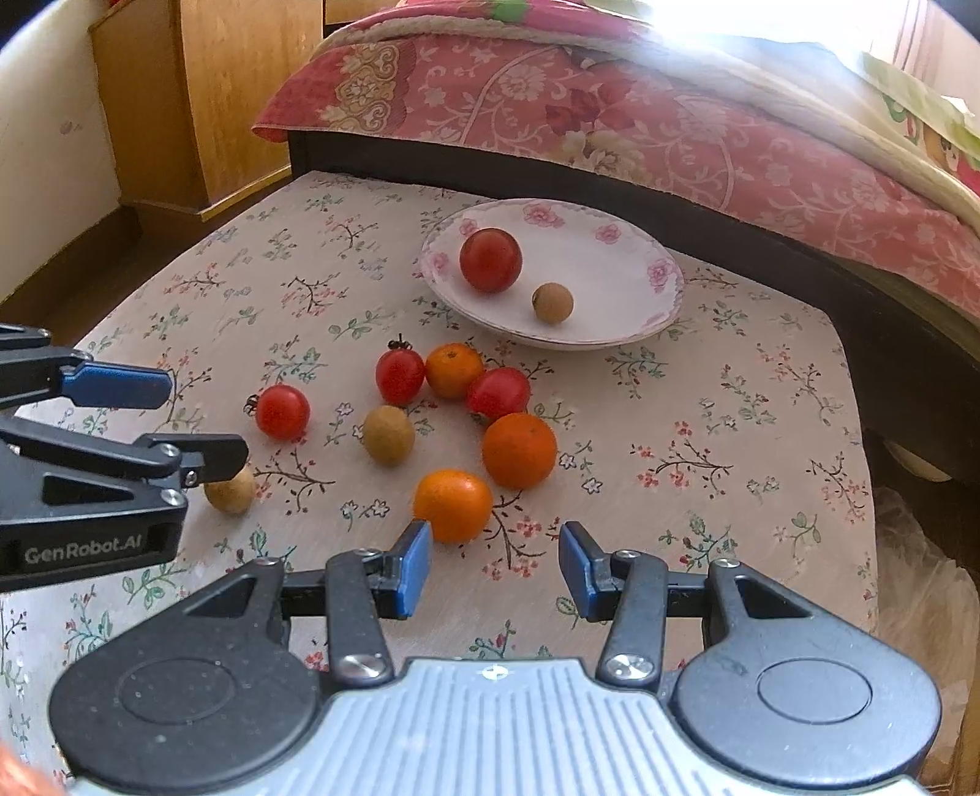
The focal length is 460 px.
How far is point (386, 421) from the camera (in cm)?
21.1
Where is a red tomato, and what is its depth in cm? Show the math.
Pixel: (490, 259)
Endpoints: (462, 274), (519, 246)
Size in pixels = √((519 − 462)² + (274 − 246)²) = 64 px
Physical size ≈ 4.1 cm
Depth = focal length × physical size / size in pixels = 460 × 4.1 / 64 = 29.5 cm
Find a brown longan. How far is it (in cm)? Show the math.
Pixel: (554, 304)
Endpoints: (533, 294), (571, 313)
Size in pixels = √((571 − 533)² + (313 − 294)²) = 42 px
Physical size ≈ 2.7 cm
Depth = focal length × physical size / size in pixels = 460 × 2.7 / 42 = 29.6 cm
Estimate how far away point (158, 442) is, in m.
0.11
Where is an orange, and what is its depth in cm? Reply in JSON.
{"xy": [454, 506], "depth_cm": 18.4}
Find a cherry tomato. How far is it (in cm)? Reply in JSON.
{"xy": [282, 411], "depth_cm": 21.2}
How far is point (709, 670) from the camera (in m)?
0.05
